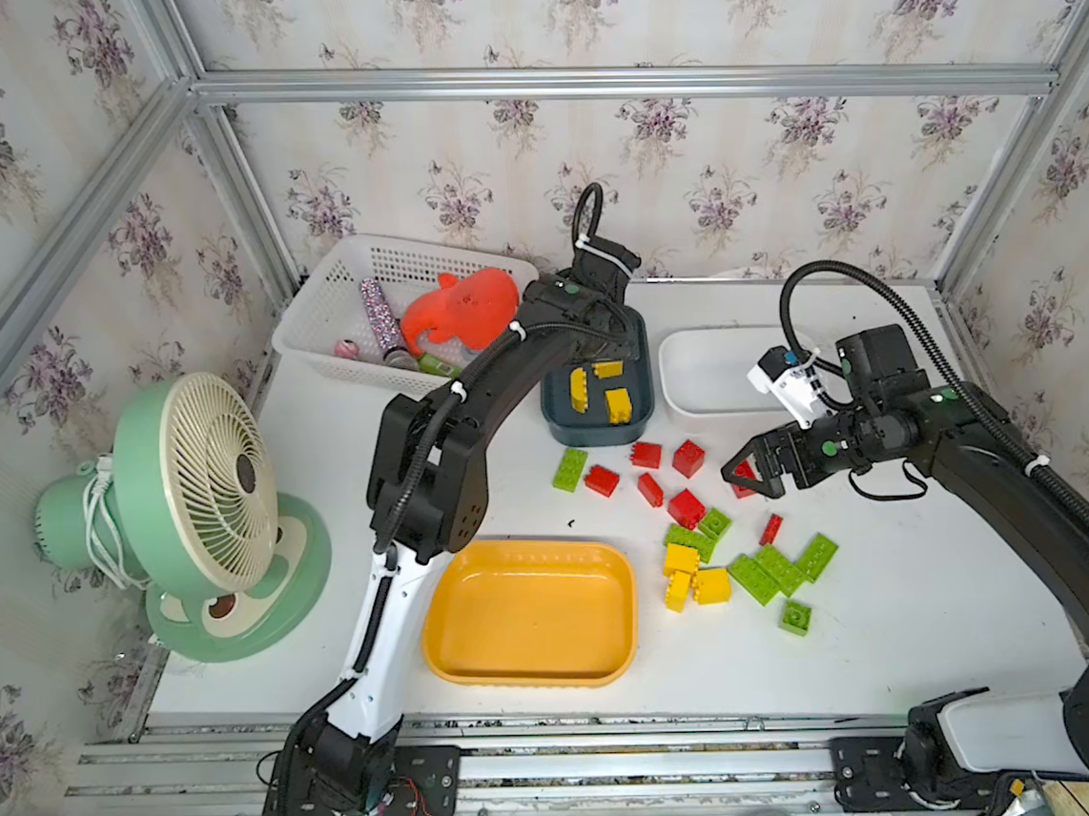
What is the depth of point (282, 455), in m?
1.11
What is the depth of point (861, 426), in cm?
67.9
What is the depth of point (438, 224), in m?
1.21
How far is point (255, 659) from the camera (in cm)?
82.5
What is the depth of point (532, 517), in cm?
94.8
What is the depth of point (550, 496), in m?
0.98
